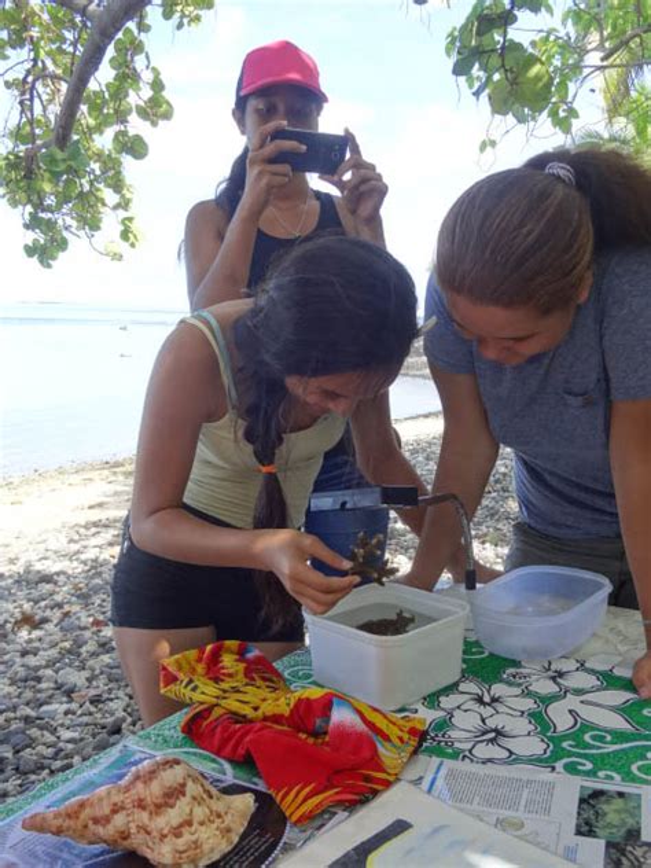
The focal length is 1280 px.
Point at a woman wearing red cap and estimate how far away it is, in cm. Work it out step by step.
Pixel: (280, 205)
Edges: (268, 44), (313, 530)
Apparent size = √((313 − 268)² + (530 − 44)²) = 488 px
True size ≈ 94.9 cm
Depth = focal length × true size ÷ apparent size = 1280 × 94.9 ÷ 488 = 248.9 cm
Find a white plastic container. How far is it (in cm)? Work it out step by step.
Pixel: (387, 654)
Edges: (311, 653), (462, 639)
Apparent size = √((462 − 311)² + (653 − 639)²) = 152 px
True size ≈ 21.5 cm
Depth = focal length × true size ÷ apparent size = 1280 × 21.5 ÷ 152 = 181.1 cm
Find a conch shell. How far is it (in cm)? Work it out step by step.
Pixel: (154, 815)
Edges: (25, 817), (250, 815)
Apparent size = √((250 − 25)² + (817 − 815)²) = 225 px
True size ≈ 25.9 cm
Depth = focal length × true size ÷ apparent size = 1280 × 25.9 ÷ 225 = 147.3 cm
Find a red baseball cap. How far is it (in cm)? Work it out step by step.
Pixel: (279, 69)
Edges: (242, 67), (317, 70)
Apparent size = √((317 − 242)² + (70 − 67)²) = 75 px
True size ≈ 14.7 cm
Depth = focal length × true size ÷ apparent size = 1280 × 14.7 ÷ 75 = 250.9 cm
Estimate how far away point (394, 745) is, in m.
1.66
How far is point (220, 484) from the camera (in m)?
2.19
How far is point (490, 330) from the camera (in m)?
1.89
